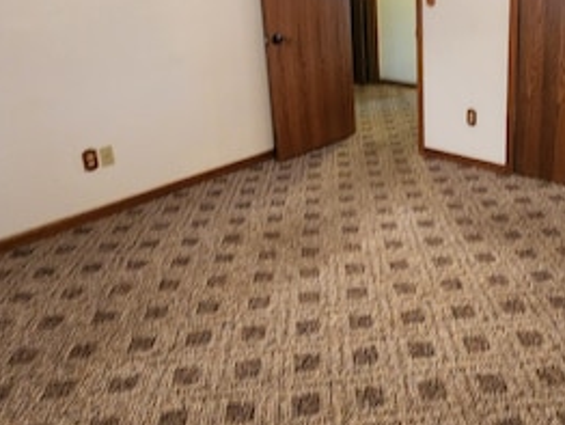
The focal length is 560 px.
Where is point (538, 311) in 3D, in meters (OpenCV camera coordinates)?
(1.02, 0.39, 2.11)

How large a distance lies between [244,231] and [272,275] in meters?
0.49

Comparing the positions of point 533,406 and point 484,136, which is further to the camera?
point 484,136

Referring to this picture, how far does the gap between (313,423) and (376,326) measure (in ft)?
1.62

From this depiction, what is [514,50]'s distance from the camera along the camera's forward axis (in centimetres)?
302

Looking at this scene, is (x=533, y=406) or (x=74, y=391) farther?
(x=74, y=391)

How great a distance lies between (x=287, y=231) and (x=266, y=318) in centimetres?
74

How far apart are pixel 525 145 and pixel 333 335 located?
1.86 m

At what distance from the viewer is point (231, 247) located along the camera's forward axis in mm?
2952

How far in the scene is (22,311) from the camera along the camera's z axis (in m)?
2.65

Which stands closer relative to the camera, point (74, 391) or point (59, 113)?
point (74, 391)

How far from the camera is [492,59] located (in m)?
3.17

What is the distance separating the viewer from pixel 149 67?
3.39 metres

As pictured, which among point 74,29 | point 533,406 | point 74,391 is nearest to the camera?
point 533,406

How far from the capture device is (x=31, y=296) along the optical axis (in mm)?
2750

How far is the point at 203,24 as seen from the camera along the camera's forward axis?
3.51m

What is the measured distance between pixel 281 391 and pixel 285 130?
229 centimetres

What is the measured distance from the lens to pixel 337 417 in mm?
1833

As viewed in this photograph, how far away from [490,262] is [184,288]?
1366mm

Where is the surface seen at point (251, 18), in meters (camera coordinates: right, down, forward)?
(-0.18, -1.30, 3.68)

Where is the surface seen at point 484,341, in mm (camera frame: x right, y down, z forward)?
(753, 468, 2012)

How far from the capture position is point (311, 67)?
3.94m

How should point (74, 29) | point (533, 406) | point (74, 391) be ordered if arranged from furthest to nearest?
point (74, 29) > point (74, 391) > point (533, 406)
